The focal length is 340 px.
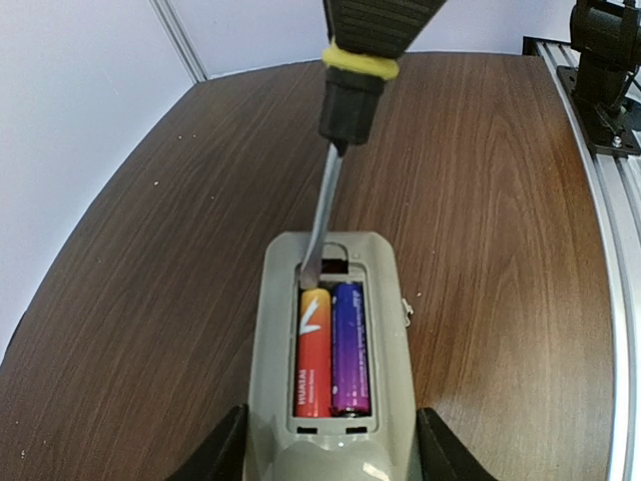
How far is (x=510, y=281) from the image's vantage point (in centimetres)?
23.0

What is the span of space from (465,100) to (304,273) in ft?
1.220

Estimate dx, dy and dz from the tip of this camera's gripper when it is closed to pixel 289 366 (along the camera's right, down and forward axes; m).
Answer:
(-0.012, -0.020, -0.001)

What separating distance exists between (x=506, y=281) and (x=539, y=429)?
0.366ft

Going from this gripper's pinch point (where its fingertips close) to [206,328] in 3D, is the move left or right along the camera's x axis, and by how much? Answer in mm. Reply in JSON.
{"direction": "left", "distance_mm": 108}

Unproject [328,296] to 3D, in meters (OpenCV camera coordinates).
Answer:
(0.000, 0.015, 0.108)

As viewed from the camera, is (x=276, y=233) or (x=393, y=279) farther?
(x=276, y=233)

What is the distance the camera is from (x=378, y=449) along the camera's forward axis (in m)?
0.074

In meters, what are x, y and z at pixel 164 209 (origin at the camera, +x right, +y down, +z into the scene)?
(-0.213, -0.052, 0.399)

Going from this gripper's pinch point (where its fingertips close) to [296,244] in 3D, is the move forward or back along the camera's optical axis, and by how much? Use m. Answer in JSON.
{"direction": "forward", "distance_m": 0.030}

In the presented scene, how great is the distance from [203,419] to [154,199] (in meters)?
0.313

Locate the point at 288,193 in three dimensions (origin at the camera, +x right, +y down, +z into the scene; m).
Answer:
(-0.042, -0.059, 0.348)

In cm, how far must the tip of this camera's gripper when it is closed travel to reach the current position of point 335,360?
2.1

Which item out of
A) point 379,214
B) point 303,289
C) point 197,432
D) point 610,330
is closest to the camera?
point 303,289

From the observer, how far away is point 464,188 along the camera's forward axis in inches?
11.48

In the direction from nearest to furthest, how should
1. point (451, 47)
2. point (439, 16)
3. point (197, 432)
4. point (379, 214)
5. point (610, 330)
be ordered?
point (610, 330) < point (197, 432) < point (379, 214) < point (439, 16) < point (451, 47)

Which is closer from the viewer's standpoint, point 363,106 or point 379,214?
point 363,106

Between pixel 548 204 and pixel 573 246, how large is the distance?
0.047 m

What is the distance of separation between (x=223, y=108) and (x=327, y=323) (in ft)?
1.754

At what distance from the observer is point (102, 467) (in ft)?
0.703

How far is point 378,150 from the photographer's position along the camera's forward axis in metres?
0.352

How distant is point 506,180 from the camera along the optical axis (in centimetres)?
28.4

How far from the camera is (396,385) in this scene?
88 millimetres

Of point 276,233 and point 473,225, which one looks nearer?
point 473,225

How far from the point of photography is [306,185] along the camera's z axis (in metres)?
0.348

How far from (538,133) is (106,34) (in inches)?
29.06

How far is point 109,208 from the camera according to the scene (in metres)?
0.451
